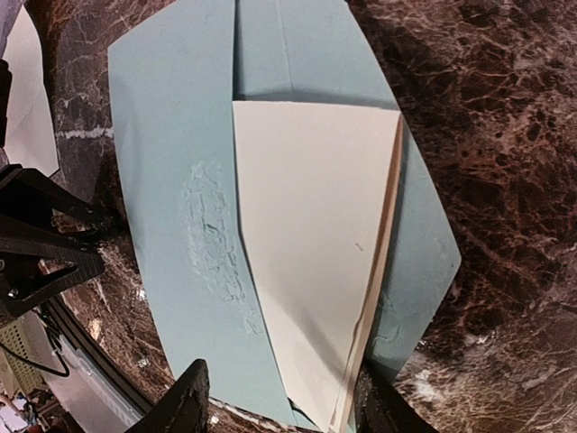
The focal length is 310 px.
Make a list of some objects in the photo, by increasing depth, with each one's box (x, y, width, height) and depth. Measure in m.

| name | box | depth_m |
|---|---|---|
| white paper sheet | [234, 101, 167, 331] | 0.102 |
| light blue paper folder | [109, 0, 351, 427] | 0.127 |

